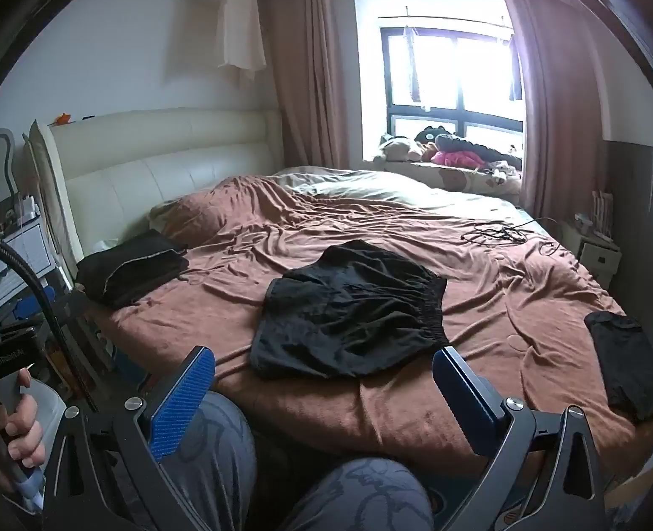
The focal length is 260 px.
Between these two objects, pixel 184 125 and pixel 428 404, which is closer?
pixel 428 404

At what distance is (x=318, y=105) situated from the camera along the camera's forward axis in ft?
5.385

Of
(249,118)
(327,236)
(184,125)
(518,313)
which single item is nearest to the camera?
(518,313)

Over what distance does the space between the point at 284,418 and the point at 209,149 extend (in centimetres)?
143.8

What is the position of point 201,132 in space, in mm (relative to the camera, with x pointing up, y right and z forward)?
(740, -680, 1213)

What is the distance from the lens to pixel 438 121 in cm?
214.5

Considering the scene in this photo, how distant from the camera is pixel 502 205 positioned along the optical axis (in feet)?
4.406

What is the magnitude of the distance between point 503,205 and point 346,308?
1.477 meters

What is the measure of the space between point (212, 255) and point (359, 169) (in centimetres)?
145.8

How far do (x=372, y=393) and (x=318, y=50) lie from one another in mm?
2040

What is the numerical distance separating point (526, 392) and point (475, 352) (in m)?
0.104

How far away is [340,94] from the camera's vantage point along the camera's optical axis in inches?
64.13

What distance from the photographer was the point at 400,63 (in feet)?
6.595

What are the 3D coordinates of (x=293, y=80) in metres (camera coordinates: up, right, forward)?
(1.384, -0.242, 1.619)

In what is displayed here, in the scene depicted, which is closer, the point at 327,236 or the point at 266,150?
the point at 327,236

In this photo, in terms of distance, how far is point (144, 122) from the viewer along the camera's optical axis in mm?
885

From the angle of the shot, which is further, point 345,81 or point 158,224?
point 345,81

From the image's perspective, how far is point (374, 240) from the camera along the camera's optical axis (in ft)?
2.509

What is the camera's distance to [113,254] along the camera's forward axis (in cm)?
48.7

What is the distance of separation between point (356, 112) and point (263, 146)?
708 mm

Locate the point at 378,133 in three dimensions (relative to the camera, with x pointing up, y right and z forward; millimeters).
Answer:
(1166, 463, 2111)

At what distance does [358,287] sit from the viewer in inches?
19.31

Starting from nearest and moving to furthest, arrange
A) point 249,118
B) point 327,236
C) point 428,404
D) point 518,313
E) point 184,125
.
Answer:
point 428,404
point 518,313
point 327,236
point 184,125
point 249,118
